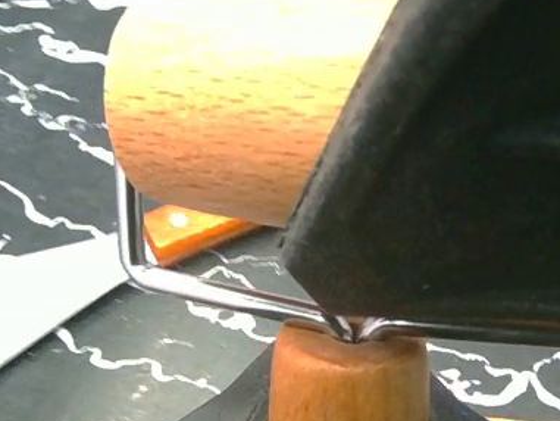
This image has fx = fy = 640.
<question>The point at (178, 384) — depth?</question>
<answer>9.2in.</answer>
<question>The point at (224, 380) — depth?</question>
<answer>9.2in.</answer>
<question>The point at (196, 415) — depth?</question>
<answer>3.7in.</answer>
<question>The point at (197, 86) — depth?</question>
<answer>2.7in.</answer>
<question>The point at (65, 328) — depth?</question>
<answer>9.9in.</answer>
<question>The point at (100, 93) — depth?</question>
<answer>13.3in.</answer>
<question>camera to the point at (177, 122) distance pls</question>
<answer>2.7in.</answer>
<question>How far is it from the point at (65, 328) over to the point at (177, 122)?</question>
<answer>8.0in.</answer>
